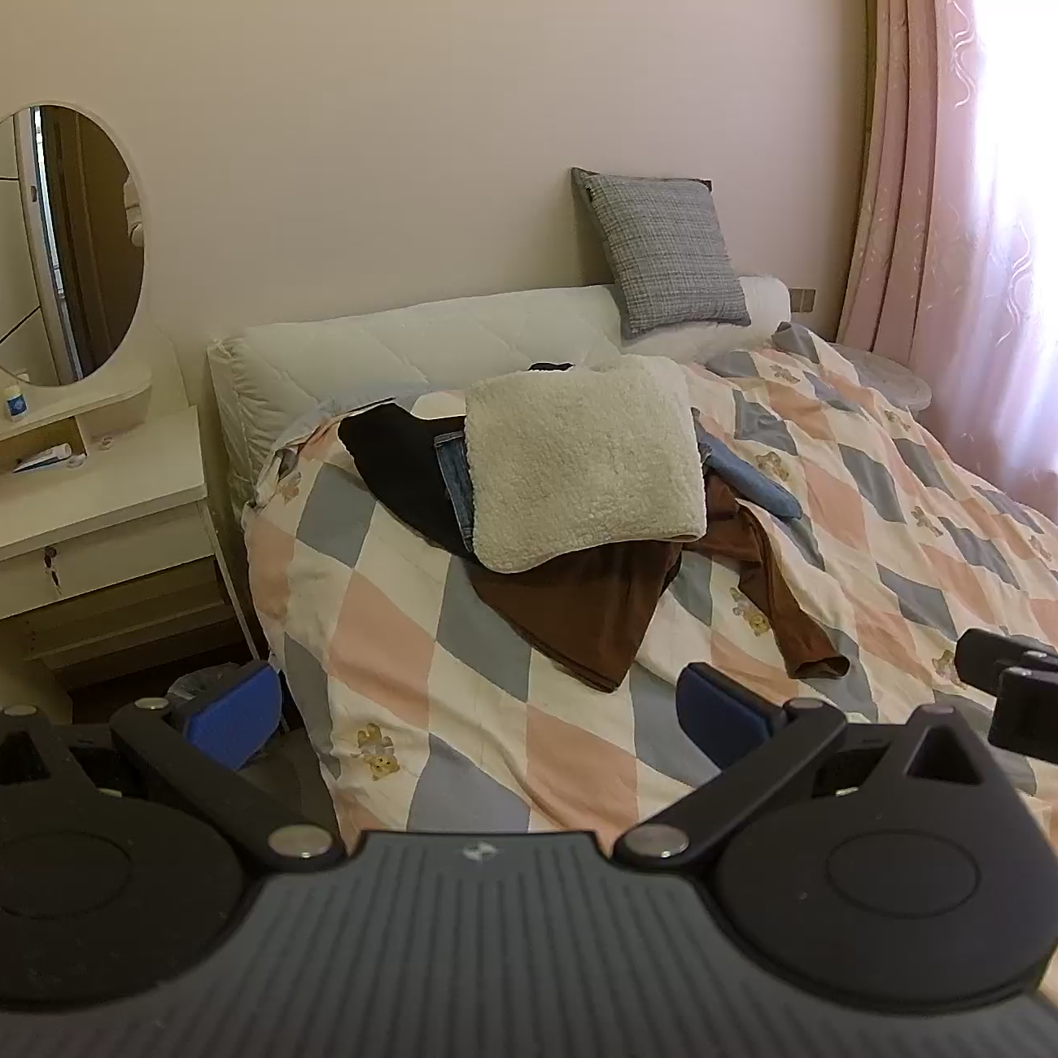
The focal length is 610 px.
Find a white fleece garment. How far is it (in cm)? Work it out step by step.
Location: (579, 456)
Edge pixels: (471, 480), (695, 442)
Size in the image = √((695 − 471)² + (480 − 442)²) = 227 px
Real size ≈ 28.5 cm
Distance from the camera = focal length × real size ÷ size in the image = 610 × 28.5 ÷ 227 = 76.6 cm
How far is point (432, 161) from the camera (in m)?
1.11
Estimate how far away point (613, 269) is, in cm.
125.1
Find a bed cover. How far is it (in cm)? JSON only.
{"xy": [439, 721], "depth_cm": 65.1}
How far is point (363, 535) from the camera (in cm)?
81.9
